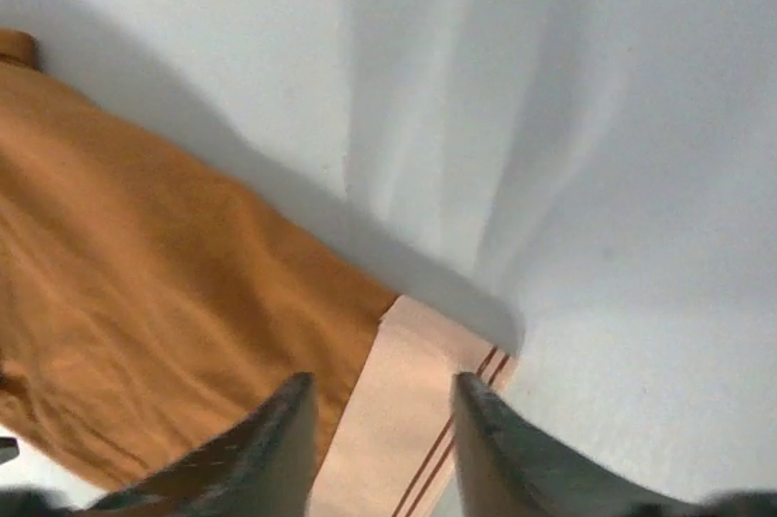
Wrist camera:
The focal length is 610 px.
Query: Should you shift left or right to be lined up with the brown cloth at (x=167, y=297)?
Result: left
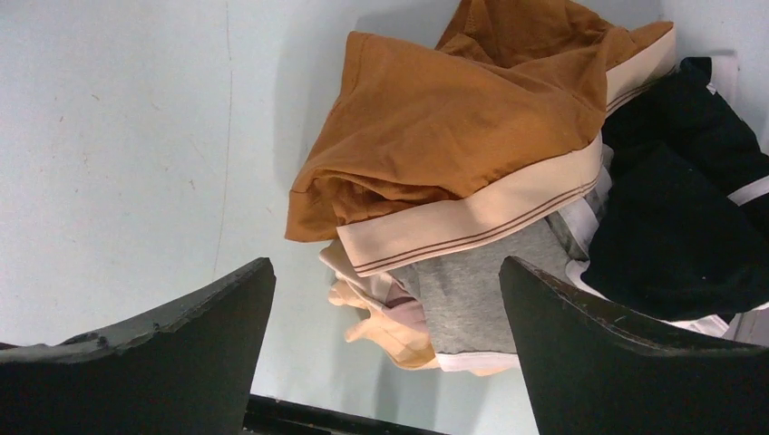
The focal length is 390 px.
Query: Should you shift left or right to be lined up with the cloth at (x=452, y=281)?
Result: right
